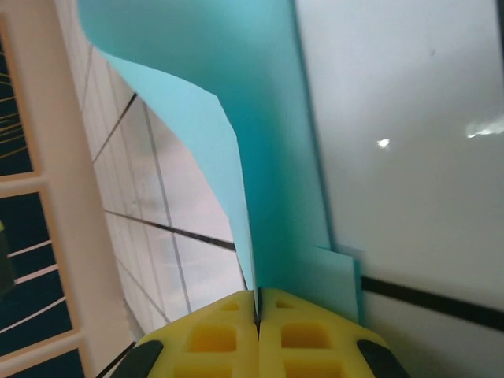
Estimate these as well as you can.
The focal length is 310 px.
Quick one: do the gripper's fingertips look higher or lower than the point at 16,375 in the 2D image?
higher
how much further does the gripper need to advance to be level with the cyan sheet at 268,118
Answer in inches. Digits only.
0.8
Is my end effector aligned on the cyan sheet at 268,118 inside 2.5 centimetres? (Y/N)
N
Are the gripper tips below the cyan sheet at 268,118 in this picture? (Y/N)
Y
